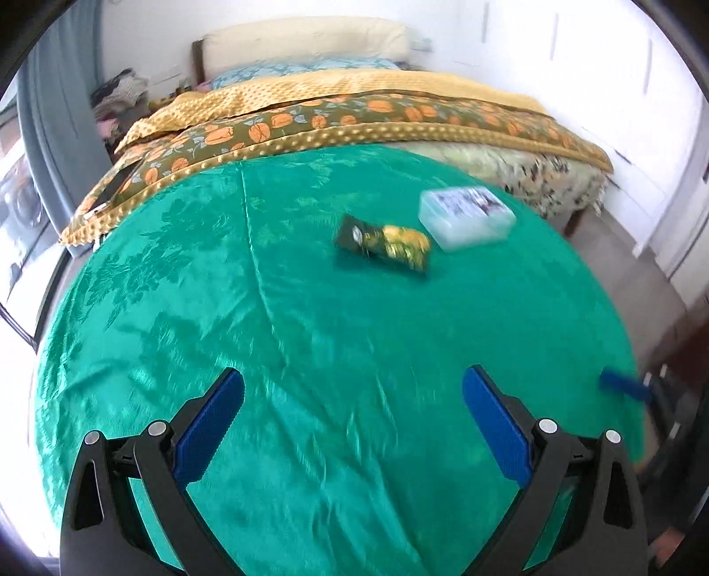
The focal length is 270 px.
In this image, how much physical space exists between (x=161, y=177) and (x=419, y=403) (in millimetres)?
453

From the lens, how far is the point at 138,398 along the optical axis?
0.460 ft

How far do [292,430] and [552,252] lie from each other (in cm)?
31.8

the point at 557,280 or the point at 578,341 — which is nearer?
the point at 578,341

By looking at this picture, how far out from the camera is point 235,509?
0.11 meters

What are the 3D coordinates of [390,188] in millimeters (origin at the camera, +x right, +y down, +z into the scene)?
(43, -129, 306)

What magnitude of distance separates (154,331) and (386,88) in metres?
0.91

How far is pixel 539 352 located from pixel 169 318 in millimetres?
299

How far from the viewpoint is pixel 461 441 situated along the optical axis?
0.453 feet

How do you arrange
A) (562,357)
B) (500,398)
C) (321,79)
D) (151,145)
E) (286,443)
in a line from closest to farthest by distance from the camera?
(500,398) → (286,443) → (562,357) → (151,145) → (321,79)

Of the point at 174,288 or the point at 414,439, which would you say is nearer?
the point at 414,439

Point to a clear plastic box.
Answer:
[466, 218]

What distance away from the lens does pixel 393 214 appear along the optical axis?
10.72 inches

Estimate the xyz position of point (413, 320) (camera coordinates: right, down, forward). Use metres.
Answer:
(0.043, 0.017, 0.192)

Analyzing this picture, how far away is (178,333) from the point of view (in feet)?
0.58

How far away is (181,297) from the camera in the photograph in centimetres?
19.8

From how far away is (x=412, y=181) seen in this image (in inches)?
12.57

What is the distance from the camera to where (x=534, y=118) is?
781 millimetres

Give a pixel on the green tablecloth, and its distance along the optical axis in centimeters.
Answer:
(310, 337), 18.1 centimeters
